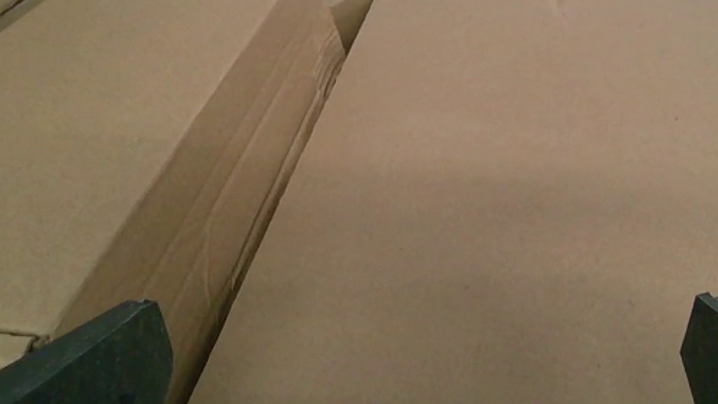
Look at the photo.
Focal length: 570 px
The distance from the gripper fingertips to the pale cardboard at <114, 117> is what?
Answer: My estimate: 4.3 inches.
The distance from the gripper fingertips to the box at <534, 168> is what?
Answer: My estimate: 4.0 inches.
